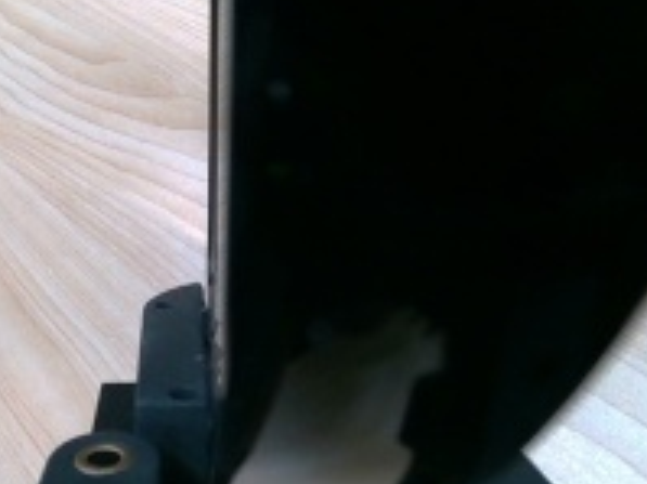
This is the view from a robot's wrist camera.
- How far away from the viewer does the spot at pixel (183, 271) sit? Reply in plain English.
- Roughly 10.1 inches from the viewpoint.
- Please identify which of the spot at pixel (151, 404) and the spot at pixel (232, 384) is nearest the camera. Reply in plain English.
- The spot at pixel (232, 384).
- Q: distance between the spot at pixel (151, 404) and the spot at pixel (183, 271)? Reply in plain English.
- Looks like 7.1 inches.
